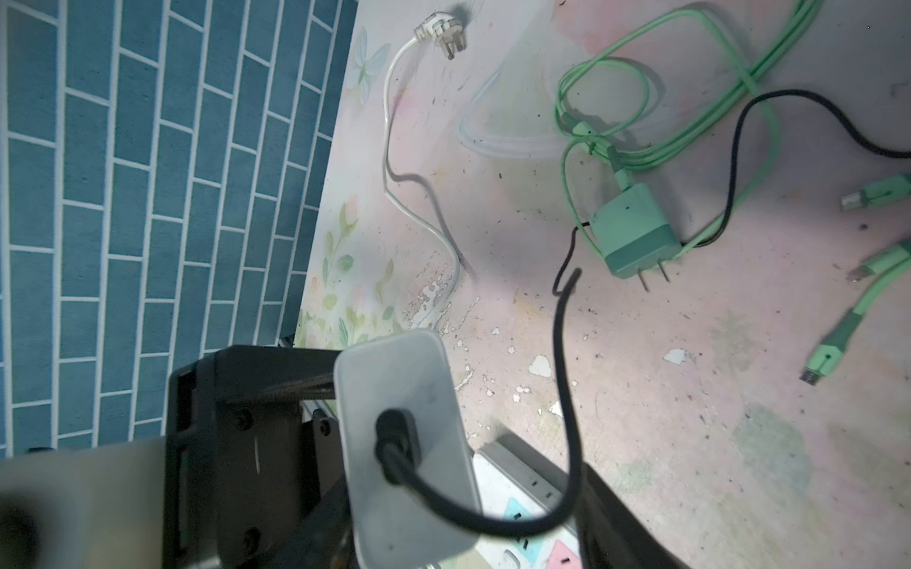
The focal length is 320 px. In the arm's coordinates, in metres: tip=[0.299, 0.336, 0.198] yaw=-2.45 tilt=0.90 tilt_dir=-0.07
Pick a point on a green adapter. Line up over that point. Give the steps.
Green adapter: at (634, 231)
Spot straight below the gripper: (460, 481)
Offset right in the picture ≈ 0.016 m
Offset up in the picture ≈ 0.100 m
Picture right, in the arm's axes = (cos(yaw), sin(yaw)) = (cos(-2.45), sin(-2.45)) = (-0.770, -0.638)
Picture up, in the arm's axes = (-sin(yaw), cos(yaw)) = (0.638, -0.770)
Move = offset right * picture right + offset up * picture up = 0.016 * (-0.770, -0.638) + 0.100 * (0.638, -0.770) = (0.051, -0.087) m
Goal = tip + move = (0.299, 0.336) + (0.051, -0.087) = (0.350, 0.249) m
Length of the move = sqrt(0.051^2 + (-0.087)^2) = 0.101 m
Lined up to begin with (within 0.02 m)? 0.101 >= 0.02, so no
